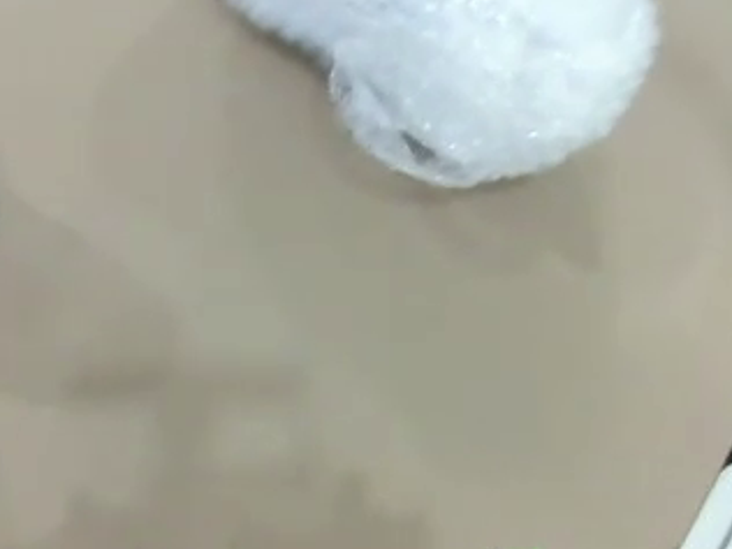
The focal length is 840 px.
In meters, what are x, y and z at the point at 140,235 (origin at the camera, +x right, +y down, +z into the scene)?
(-0.082, -0.015, 0.302)

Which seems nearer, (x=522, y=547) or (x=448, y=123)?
(x=448, y=123)

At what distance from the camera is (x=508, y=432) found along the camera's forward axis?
0.31 m

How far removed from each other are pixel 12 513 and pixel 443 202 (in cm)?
20.0

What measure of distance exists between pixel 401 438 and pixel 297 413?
40 mm

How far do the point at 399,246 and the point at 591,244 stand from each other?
8.0cm

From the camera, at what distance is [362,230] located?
1.042 feet

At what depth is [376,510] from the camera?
30.0 centimetres

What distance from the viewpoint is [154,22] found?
12.49 inches

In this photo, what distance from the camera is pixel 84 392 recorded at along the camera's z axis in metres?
0.29

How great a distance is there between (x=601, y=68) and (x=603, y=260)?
0.10m

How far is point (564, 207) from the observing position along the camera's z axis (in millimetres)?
335

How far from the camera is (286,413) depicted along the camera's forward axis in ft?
0.98

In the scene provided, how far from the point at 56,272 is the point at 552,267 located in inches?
7.48

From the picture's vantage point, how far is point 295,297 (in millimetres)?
308

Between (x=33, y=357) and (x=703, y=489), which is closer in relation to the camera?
(x=33, y=357)

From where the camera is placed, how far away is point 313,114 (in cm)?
32.2

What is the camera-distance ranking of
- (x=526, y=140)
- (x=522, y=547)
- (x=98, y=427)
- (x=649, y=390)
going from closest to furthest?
(x=526, y=140)
(x=98, y=427)
(x=522, y=547)
(x=649, y=390)

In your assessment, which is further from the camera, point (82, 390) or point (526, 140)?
point (82, 390)

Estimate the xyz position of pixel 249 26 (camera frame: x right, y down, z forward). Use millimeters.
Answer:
(-44, -99, 324)

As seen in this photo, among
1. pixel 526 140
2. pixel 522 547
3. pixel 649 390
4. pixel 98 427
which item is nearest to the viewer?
pixel 526 140

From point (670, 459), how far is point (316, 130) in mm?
193

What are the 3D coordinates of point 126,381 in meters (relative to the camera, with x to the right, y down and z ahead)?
(-0.086, 0.038, 0.292)
